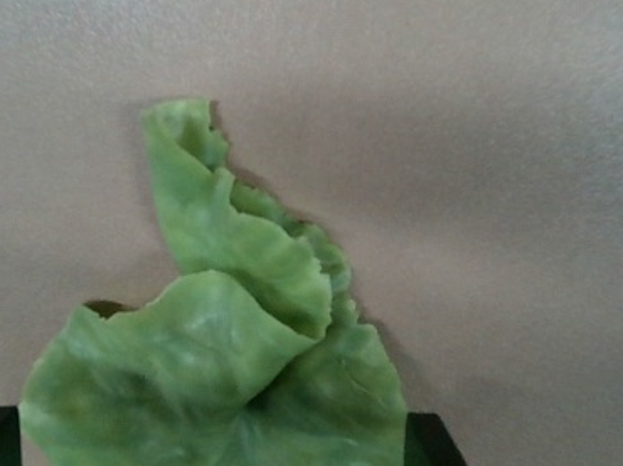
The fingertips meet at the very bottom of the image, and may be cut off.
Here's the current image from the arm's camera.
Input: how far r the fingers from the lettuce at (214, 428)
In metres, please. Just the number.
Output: 0.01
